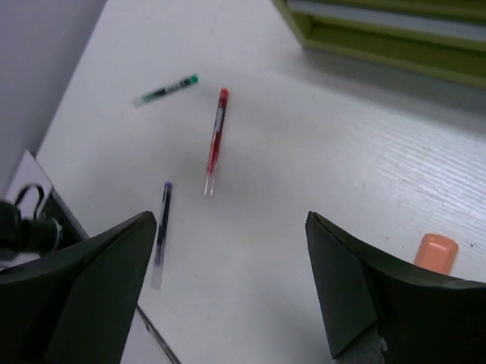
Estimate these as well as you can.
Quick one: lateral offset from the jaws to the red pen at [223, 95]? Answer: 2.1 centimeters to the left, roughly.
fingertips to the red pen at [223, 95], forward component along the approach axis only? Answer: Still 25.7 centimeters.
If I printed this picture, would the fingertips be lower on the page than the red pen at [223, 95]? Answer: Yes.
